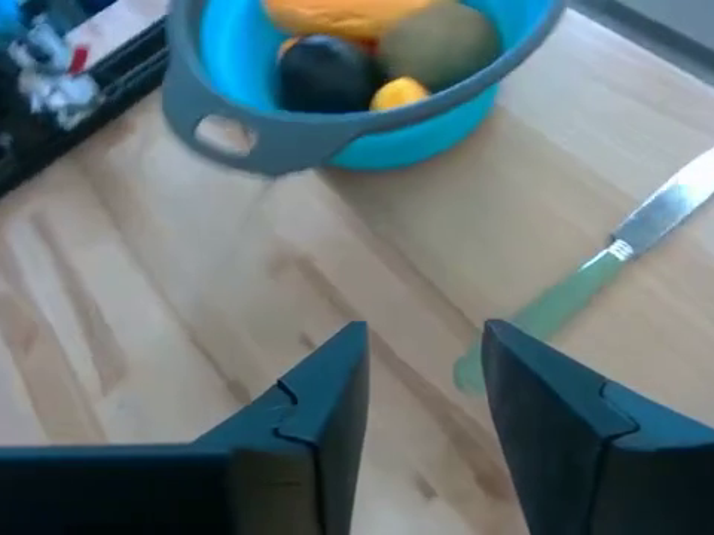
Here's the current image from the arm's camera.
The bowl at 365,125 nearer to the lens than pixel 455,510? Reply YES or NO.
YES
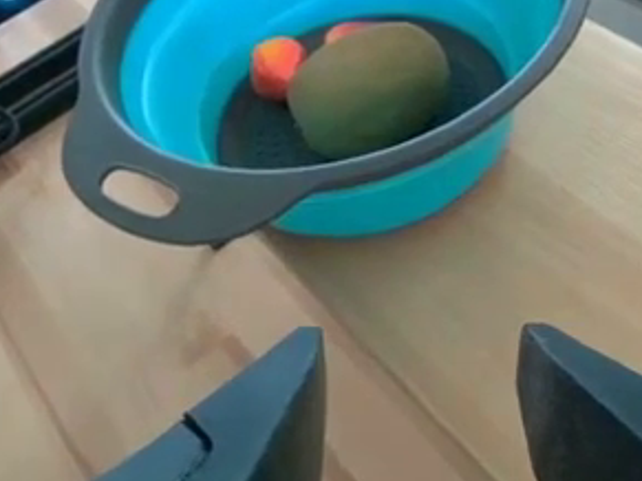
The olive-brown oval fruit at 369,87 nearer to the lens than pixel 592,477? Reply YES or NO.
NO
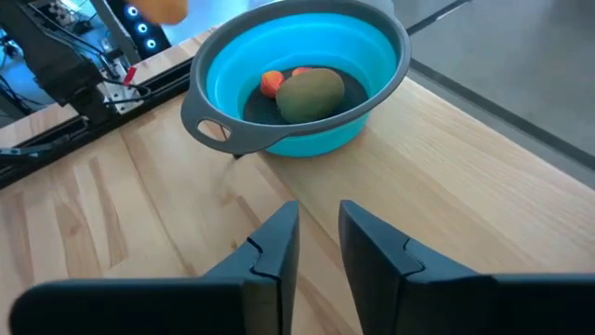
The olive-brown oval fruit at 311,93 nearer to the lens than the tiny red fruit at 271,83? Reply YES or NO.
YES
